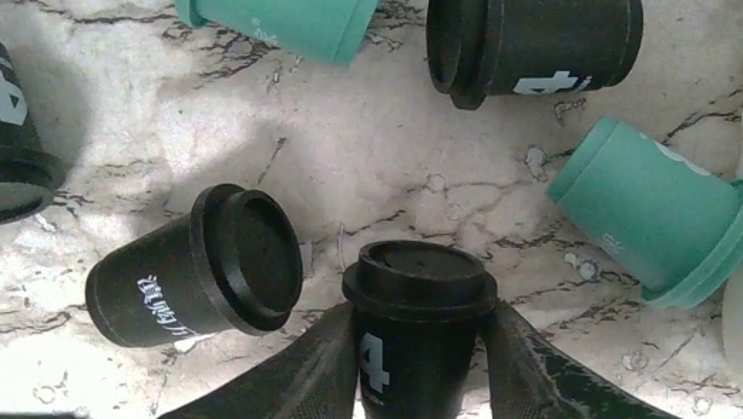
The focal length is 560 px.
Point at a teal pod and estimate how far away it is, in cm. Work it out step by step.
Position in the image: (679, 225)
Edges: (576, 148), (734, 269)
Span in the image = √((734 − 576)² + (269 − 148)²) = 199 px
Actual span ≈ 4.2 cm
Distance from the camera = focal length × actual span / span in the image = 560 × 4.2 / 199 = 11.8 cm
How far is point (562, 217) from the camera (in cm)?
15.1
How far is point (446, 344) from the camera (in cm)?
12.6
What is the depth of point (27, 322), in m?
0.15
